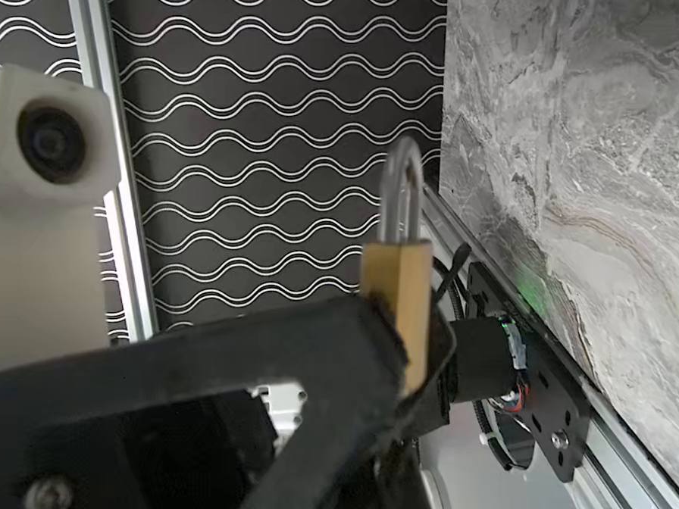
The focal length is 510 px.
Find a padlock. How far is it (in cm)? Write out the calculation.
Location: (398, 258)
Opposite edges: (360, 265), (431, 269)
Apparent size = √((431 − 360)² + (269 − 265)²) = 71 px
Real size ≈ 1.2 cm
Distance from the camera = focal length × real size / apparent size = 510 × 1.2 / 71 = 8.6 cm
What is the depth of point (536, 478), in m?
0.421
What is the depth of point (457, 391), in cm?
41.0
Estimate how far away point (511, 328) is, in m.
0.420
